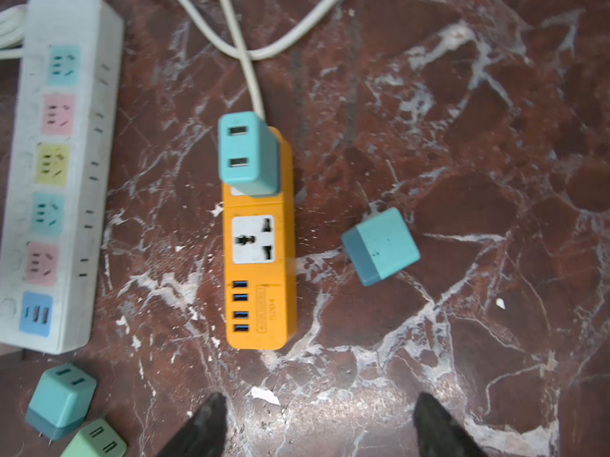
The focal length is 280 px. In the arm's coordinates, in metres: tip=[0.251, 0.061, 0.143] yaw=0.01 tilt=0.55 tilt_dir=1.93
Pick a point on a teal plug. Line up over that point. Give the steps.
Teal plug: at (246, 152)
Where the gripper would land: (347, 320)
Offset right in the image ≈ -0.054 m
Offset up in the image ≈ 0.107 m
Image right, in the arm's axes = (cos(yaw), sin(yaw)) = (cos(0.01), sin(0.01)) = (1.000, 0.010)
Image up, in the arm's axes = (-sin(yaw), cos(yaw)) = (-0.010, 1.000)
Move = offset right · image right + offset up · image up = -0.054 · (1.000, 0.010) + 0.107 · (-0.010, 1.000) = (-0.055, 0.106) m
Target = tip + move = (0.251, 0.061) + (-0.055, 0.106) = (0.196, 0.167) m
Distance to move = √((-0.055)² + 0.106²) = 0.119 m
Lined up before the move (within 0.02 m)? 0.119 ≥ 0.02, so no
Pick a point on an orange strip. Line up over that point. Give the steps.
Orange strip: at (260, 277)
Where the gripper would land: (347, 320)
Offset right in the image ≈ -0.064 m
Offset up in the image ≈ 0.035 m
Image right, in the arm's axes = (cos(yaw), sin(yaw)) = (cos(0.01), sin(0.01)) = (1.000, 0.010)
Image up, in the arm's axes = (-sin(yaw), cos(yaw)) = (-0.010, 1.000)
Move = offset right · image right + offset up · image up = -0.064 · (1.000, 0.010) + 0.035 · (-0.010, 1.000) = (-0.064, 0.034) m
Target = tip + move = (0.251, 0.061) + (-0.064, 0.034) = (0.187, 0.095) m
Distance to move = √((-0.064)² + 0.034²) = 0.072 m
Lined up before the move (within 0.02 m)? 0.072 ≥ 0.02, so no
